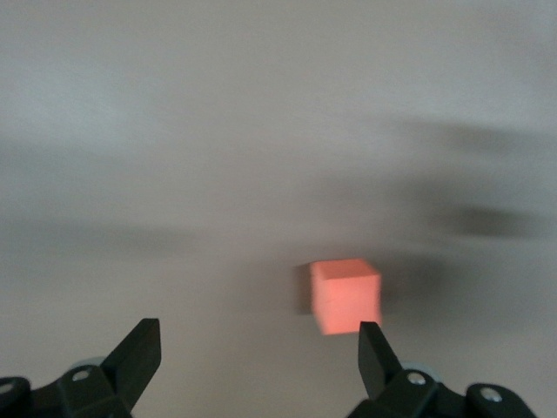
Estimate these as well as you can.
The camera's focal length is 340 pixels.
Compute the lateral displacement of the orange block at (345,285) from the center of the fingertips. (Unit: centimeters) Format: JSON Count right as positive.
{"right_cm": 7.6}
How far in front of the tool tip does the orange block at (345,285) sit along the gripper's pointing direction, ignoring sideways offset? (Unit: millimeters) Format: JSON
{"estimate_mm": 185}
